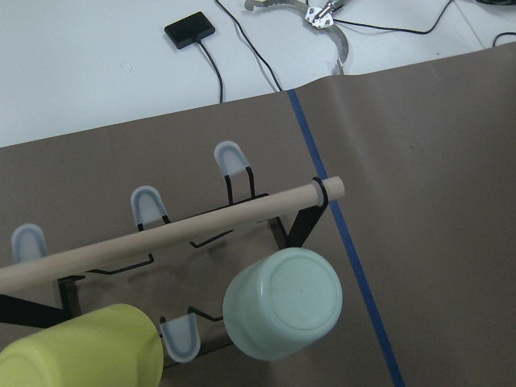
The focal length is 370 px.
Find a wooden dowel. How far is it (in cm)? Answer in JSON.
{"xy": [26, 274], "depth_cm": 21.0}
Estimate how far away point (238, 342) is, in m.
0.229
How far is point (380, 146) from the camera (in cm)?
44.6
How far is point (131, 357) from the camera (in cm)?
20.8
